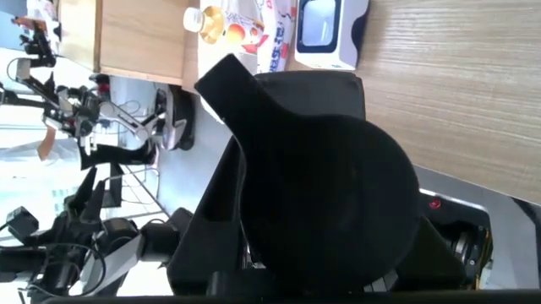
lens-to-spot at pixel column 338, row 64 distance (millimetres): 422
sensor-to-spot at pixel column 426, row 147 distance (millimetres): 361
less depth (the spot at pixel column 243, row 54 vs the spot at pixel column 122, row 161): spot at pixel column 243, row 54
